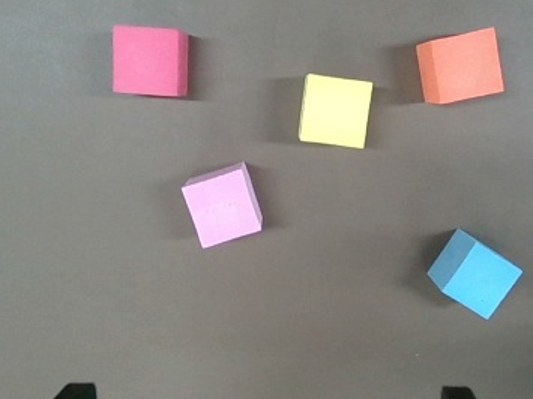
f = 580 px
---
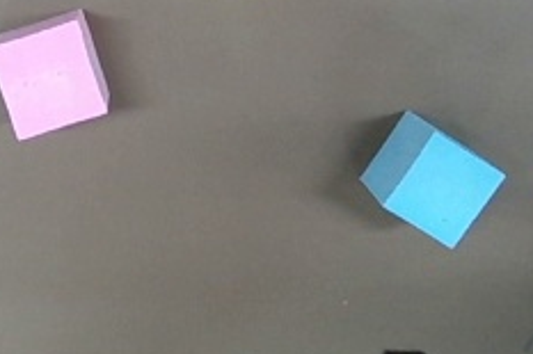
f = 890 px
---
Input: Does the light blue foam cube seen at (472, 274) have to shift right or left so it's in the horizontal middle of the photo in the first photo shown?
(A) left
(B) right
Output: A
